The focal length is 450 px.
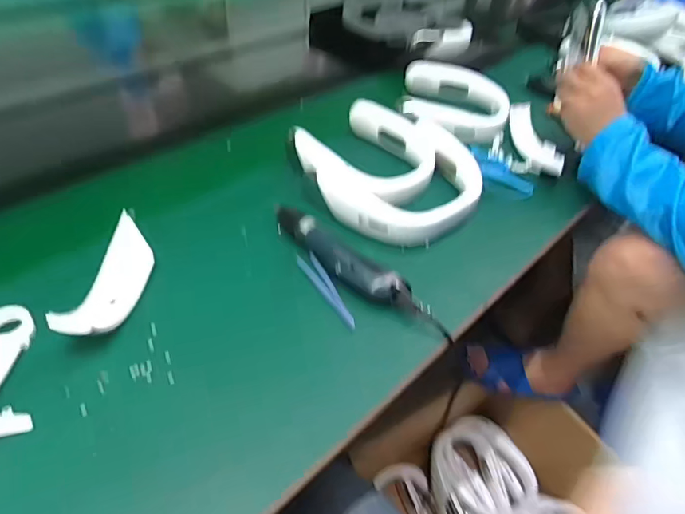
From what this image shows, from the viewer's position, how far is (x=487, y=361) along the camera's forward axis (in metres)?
1.033

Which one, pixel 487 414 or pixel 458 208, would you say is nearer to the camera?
pixel 458 208

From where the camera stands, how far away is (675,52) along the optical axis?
3.535 ft

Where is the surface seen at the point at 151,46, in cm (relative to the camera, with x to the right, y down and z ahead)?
(-104.0, -114.2, 245.7)

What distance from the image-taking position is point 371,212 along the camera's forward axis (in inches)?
23.77

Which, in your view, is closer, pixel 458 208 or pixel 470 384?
pixel 458 208

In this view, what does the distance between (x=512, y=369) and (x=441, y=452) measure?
0.279 meters

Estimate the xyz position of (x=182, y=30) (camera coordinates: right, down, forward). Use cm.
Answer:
(-82.4, -116.2, 232.4)

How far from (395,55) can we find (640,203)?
0.688 m

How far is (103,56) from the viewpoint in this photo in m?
2.404

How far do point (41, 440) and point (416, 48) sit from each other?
983 mm

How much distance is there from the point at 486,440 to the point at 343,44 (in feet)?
3.543

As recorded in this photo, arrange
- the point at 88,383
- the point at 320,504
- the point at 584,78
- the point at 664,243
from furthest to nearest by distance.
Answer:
the point at 584,78 > the point at 664,243 > the point at 320,504 > the point at 88,383

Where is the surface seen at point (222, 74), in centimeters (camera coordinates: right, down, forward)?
(-56.3, -85.2, 211.3)

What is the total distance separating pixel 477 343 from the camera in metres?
1.047

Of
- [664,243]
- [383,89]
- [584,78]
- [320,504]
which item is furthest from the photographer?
[383,89]

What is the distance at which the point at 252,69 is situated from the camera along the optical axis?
209.3 centimetres

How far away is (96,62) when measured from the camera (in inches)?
95.57

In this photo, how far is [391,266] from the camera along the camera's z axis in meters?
0.599

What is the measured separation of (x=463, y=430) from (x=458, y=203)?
30.46 inches

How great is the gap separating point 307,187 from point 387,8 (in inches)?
29.34

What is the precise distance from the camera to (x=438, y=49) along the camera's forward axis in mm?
1031
